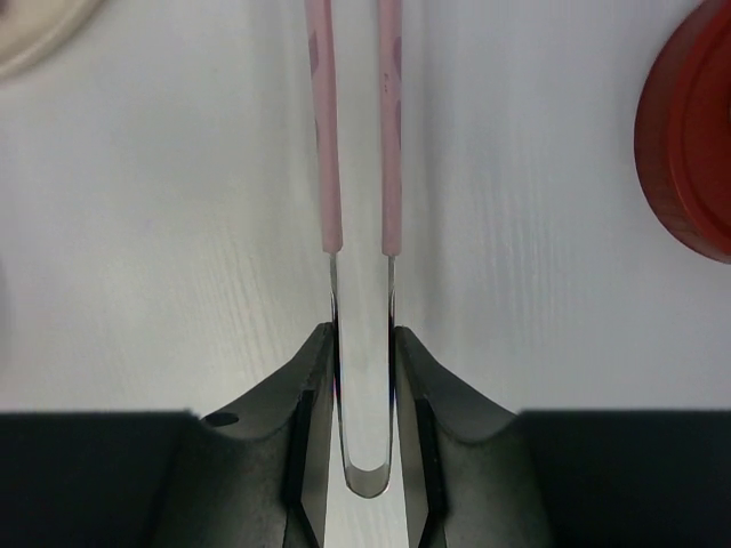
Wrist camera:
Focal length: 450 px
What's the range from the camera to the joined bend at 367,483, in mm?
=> 217 millimeters
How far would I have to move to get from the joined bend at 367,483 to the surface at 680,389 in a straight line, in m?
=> 0.152 meters
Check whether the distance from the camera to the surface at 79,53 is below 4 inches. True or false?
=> False
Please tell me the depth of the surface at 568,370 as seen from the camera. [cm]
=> 20.2 centimeters
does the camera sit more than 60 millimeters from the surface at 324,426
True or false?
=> True
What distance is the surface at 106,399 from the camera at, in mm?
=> 210 millimeters
